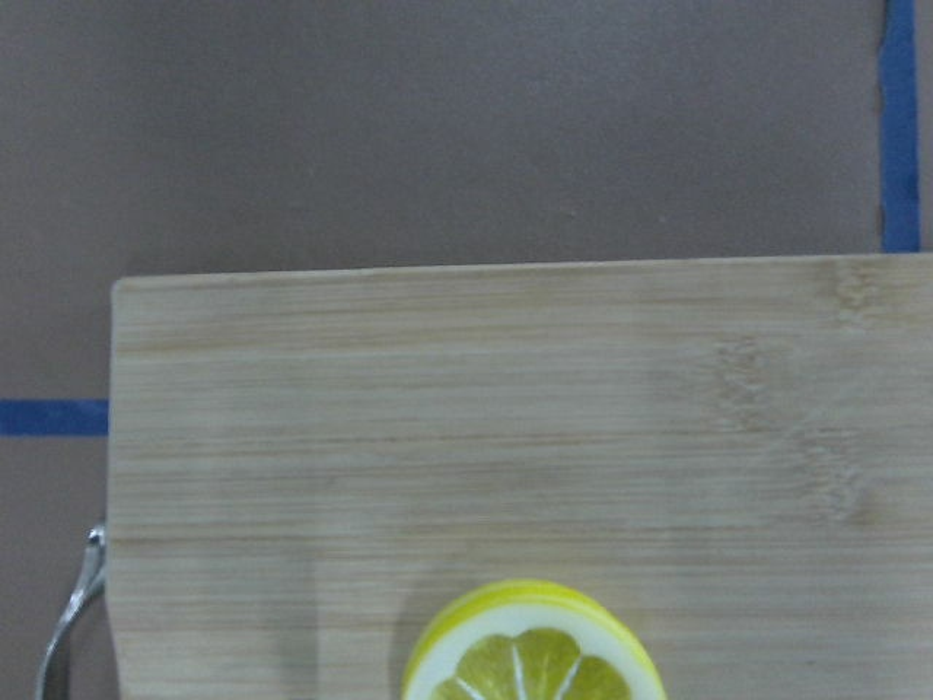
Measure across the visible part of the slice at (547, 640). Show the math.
True span ≈ 5.0 cm
Edges: (420, 640), (636, 640)
Span in pixels = 636 − 420 = 216 px
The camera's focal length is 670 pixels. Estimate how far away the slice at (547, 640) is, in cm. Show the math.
Distance = focal length × true span ÷ span in pixels = 670 × 5.0 ÷ 216 = 15.5 cm
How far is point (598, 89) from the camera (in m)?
0.19
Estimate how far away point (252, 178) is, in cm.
19.3
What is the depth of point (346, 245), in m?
0.19
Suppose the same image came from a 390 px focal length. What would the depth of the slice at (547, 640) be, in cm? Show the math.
Distance = focal length × true span ÷ span in pixels = 390 × 5.0 ÷ 216 = 9.0 cm
